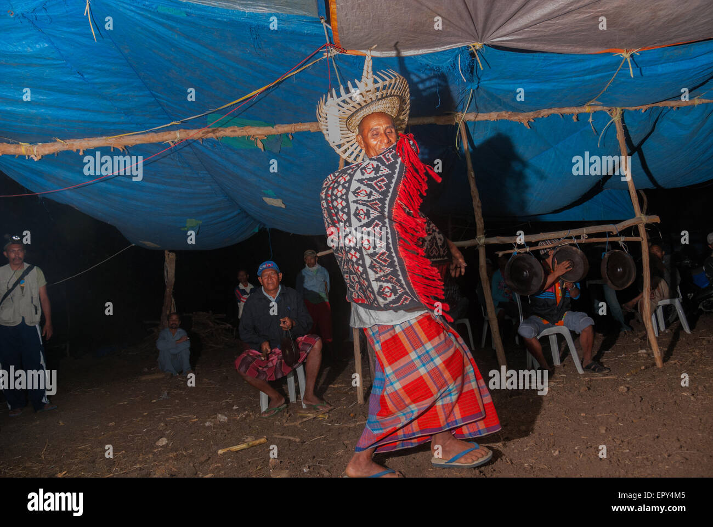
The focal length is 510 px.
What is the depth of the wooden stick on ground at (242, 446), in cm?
392.4
